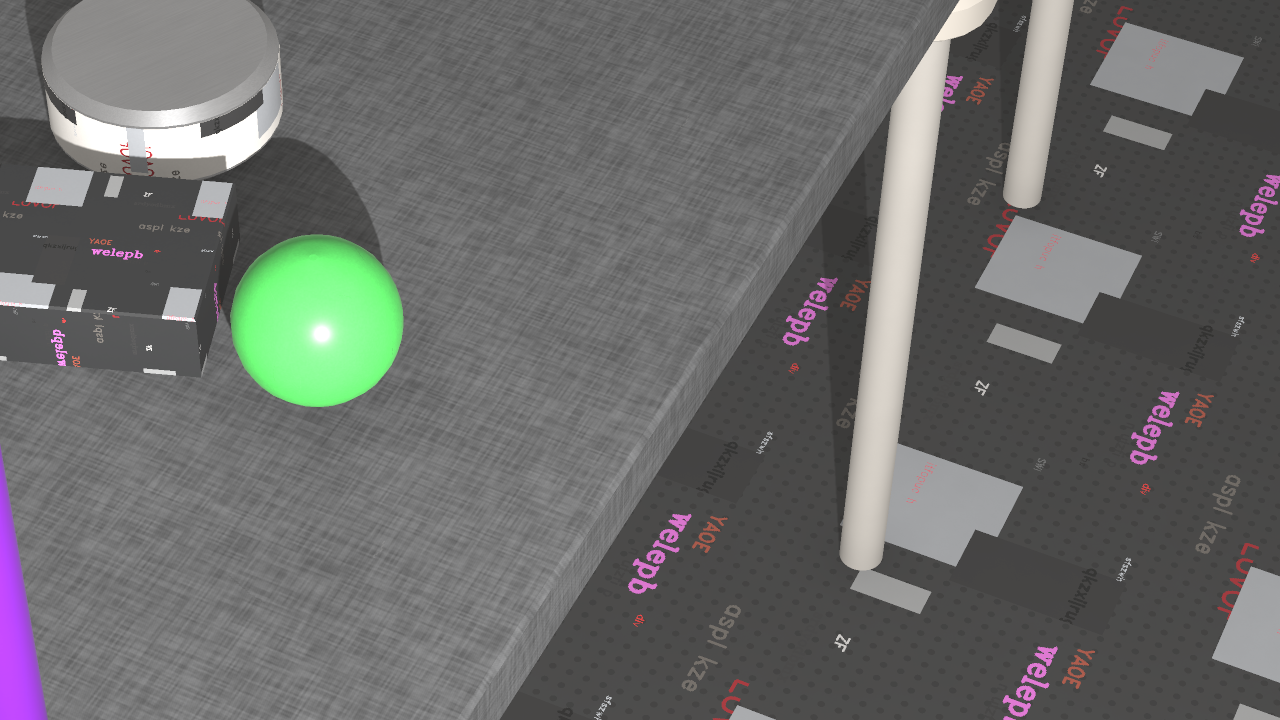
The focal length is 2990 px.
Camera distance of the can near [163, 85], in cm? 105.8 cm.
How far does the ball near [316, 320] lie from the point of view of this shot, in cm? 95.7 cm.
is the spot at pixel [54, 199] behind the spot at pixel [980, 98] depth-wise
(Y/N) N.
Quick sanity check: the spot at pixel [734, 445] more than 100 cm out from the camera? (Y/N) Y.
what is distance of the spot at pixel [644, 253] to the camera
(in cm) 105.5 cm.
